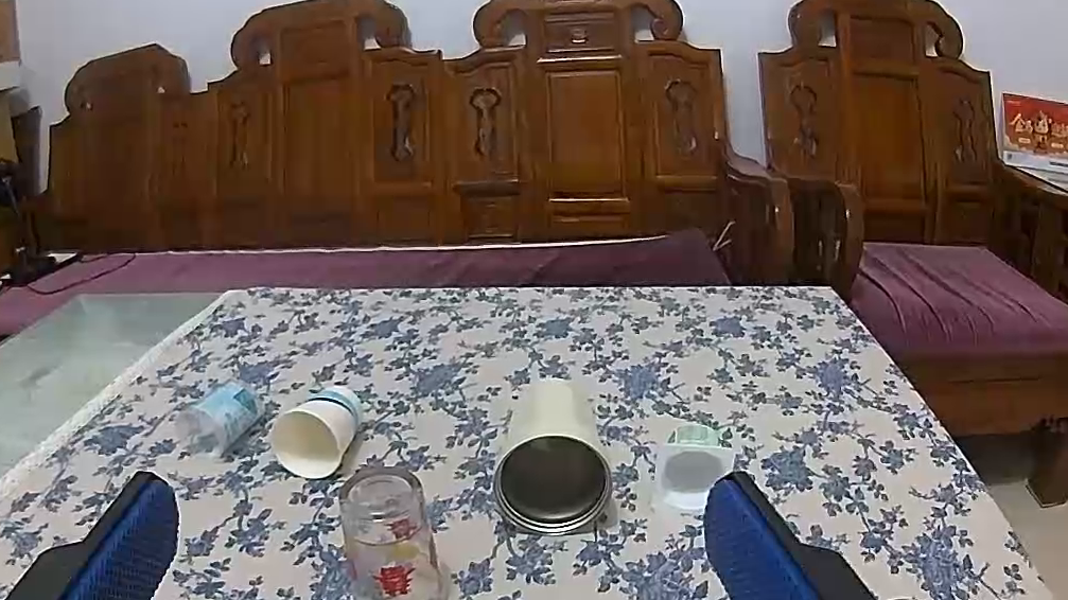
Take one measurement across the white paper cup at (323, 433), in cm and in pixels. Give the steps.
Actual size ~ 7.2 cm
Endpoints: (280, 411), (351, 447)
Size in the image = sqrt((351 - 280)**2 + (447 - 411)**2) = 80 px
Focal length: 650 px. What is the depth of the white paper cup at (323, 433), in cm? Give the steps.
Depth = focal length * actual size / size in the image = 650 * 7.2 / 80 = 58.5 cm
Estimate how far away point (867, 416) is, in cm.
56.2
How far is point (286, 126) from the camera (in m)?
1.736
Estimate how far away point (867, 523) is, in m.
0.426
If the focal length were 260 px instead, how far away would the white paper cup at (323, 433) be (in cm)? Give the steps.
Depth = focal length * actual size / size in the image = 260 * 7.2 / 80 = 23.4 cm
